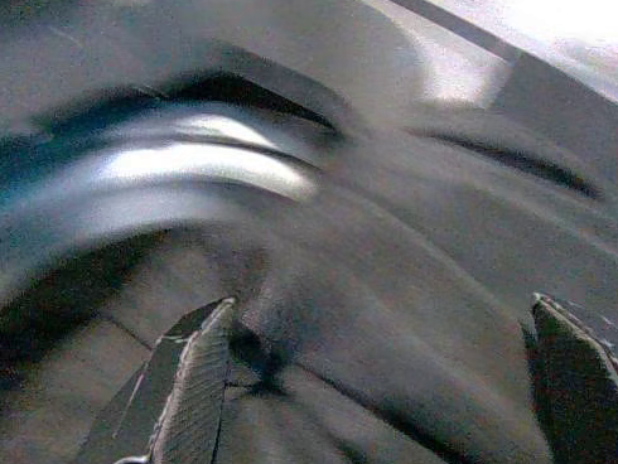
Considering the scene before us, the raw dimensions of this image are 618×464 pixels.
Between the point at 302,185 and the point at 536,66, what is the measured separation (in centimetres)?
22.3

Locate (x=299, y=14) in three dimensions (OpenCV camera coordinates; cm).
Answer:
(-0.6, -14.1, 33.5)

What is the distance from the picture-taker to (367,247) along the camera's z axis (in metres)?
0.124

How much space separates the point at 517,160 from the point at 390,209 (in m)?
0.049

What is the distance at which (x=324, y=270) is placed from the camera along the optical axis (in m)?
0.120

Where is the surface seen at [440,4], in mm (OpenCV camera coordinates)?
(73, -126, 285)

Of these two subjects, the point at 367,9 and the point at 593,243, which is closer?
the point at 593,243

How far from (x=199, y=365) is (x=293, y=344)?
0.031m

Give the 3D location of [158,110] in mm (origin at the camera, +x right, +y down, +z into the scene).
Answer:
(-123, -99, 421)

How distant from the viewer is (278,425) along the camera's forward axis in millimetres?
105

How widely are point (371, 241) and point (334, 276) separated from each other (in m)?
0.014

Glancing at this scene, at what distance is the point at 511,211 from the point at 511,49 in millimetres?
153

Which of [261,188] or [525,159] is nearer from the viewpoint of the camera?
[525,159]

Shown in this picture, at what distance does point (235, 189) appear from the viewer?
0.451m

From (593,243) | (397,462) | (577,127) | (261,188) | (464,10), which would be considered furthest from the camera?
(261,188)

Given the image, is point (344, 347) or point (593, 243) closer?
point (344, 347)

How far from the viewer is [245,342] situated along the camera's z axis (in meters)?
0.116

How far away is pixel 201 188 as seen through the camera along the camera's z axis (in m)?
0.454

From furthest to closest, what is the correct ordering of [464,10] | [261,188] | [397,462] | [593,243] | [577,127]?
1. [261,188]
2. [464,10]
3. [577,127]
4. [593,243]
5. [397,462]

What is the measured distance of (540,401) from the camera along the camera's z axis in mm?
96

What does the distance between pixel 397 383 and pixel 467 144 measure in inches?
3.32

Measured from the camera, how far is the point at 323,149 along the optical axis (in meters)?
0.394

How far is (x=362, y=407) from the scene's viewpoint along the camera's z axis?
10.5 cm
